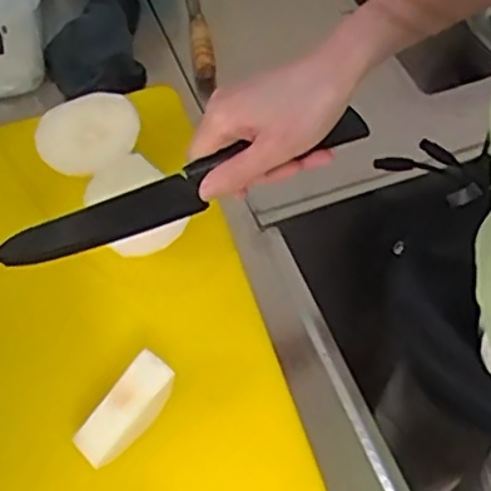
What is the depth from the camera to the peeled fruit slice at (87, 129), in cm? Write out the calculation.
Edges: (34, 134), (138, 134)
Actual span across the view ~ 9.7 cm
Span in pixels = 138 - 34 = 104 px
Focal length ~ 730 px
Depth = focal length * actual span / span in pixels = 730 * 9.7 / 104 = 68.1 cm
